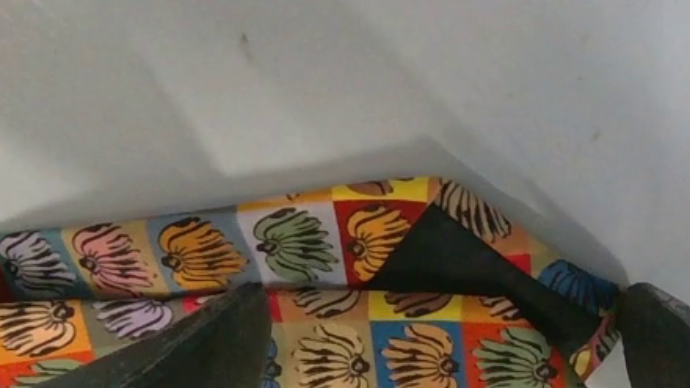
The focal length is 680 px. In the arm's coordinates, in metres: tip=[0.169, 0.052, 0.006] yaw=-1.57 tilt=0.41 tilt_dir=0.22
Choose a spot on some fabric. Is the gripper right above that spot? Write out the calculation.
Fabric: pixel (443, 340)
Spot straight below the gripper: (443, 300)
Error right in the picture ≈ 0.000 m
Error up in the picture ≈ -0.003 m
Picture right, in the arm's axes = (cos(yaw), sin(yaw)) = (cos(-1.57), sin(-1.57)) = (0.001, -1.000)
Picture up, in the arm's axes = (-sin(yaw), cos(yaw)) = (1.000, 0.001)
Move = error right * picture right + error up * picture up = 0.000 * (0.001, -1.000) + (-0.003) * (1.000, 0.001) = (-0.003, 0.000) m
Goal = tip + move = (0.169, 0.052) + (-0.003, 0.000) = (0.166, 0.052) m
Distance to move = sqrt((-0.003)^2 + 0.000^2) = 0.003 m
Lined up (within 0.02 m)? 0.003 < 0.02, so yes
